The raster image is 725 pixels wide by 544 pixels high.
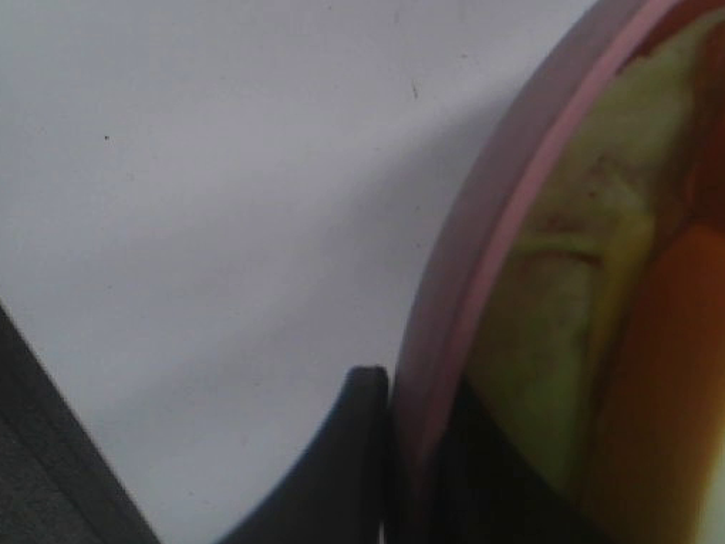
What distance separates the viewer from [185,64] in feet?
0.80

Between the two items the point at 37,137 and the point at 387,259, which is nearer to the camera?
the point at 37,137

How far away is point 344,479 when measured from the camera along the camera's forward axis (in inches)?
3.27

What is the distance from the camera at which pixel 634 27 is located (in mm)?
87

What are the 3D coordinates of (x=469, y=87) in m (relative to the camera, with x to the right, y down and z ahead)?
(0.044, -0.076, 0.286)

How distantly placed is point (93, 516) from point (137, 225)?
78.7cm

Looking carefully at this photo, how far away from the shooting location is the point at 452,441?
0.299 ft

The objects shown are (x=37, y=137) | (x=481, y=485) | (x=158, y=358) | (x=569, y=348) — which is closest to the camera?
(x=481, y=485)

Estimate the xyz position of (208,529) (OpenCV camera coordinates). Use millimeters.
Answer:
(-58, 97, 281)

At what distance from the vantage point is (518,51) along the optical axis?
0.29 metres

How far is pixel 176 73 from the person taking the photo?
0.24 metres

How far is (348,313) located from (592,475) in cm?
18.6

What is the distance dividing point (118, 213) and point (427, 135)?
12.0 cm

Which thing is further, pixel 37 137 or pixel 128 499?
pixel 128 499

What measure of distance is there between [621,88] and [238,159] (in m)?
0.17

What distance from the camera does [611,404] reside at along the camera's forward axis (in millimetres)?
101

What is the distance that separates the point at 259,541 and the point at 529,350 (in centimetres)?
5.4

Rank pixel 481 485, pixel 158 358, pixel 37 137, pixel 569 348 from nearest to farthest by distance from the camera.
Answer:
pixel 481 485 < pixel 569 348 < pixel 37 137 < pixel 158 358

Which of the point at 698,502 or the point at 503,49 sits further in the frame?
the point at 503,49

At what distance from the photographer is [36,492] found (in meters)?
0.91

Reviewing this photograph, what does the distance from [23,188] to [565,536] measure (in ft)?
0.70

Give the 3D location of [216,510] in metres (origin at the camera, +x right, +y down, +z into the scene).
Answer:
(-0.055, 0.090, 0.280)

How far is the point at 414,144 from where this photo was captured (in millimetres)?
281
